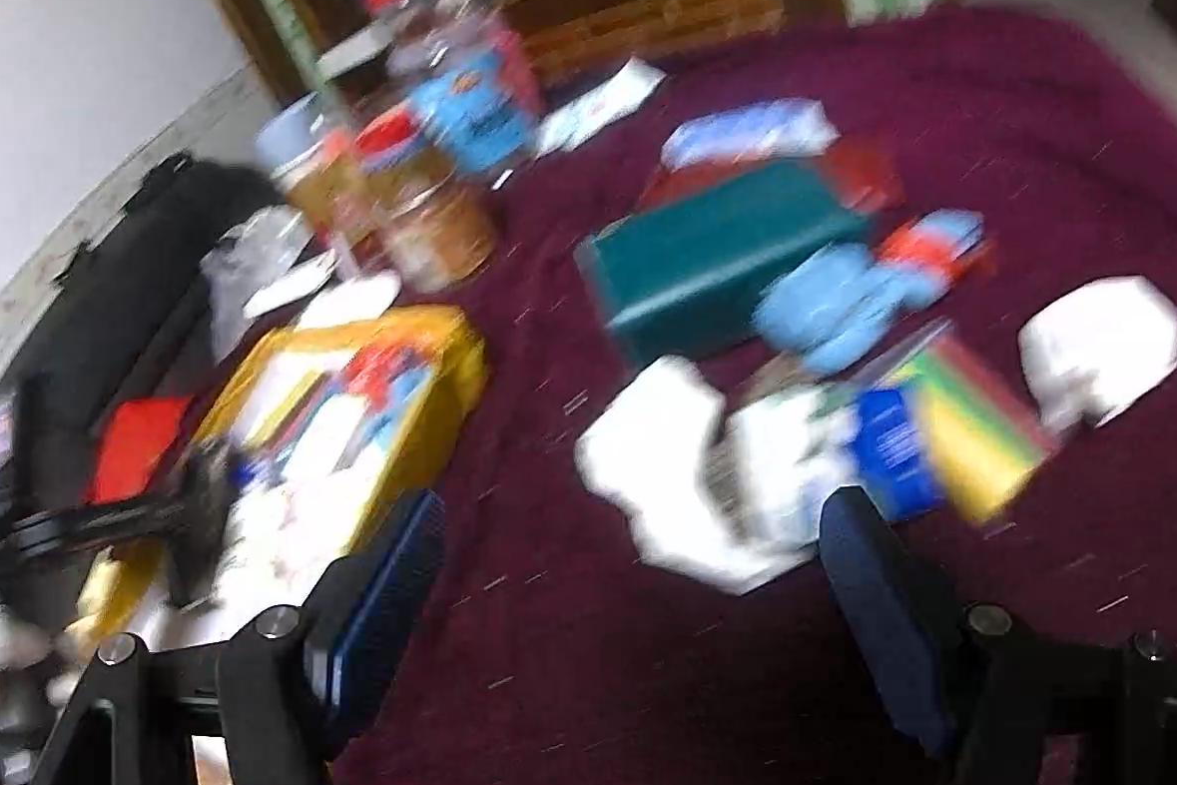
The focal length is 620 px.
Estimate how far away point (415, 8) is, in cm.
49.5
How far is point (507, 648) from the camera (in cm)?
24.1
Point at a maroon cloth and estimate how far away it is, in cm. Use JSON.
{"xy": [612, 755], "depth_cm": 19.4}
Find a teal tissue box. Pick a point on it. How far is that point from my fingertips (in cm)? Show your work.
Where the fingertips would meet: at (639, 500), depth ≈ 12.9 cm
Teal tissue box: at (678, 277), depth ≈ 30.4 cm
Ahead = object depth - fingertip depth = 30.4 - 12.9 = 17.5 cm
Right of the fingertips ≈ 2.1 cm
Down from the fingertips ≈ -6.3 cm
Distance = √(ahead² + right² + down²) = √(17.5² + 2.1² + (-6.3)²) = 18.7 cm
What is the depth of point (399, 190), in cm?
42.6
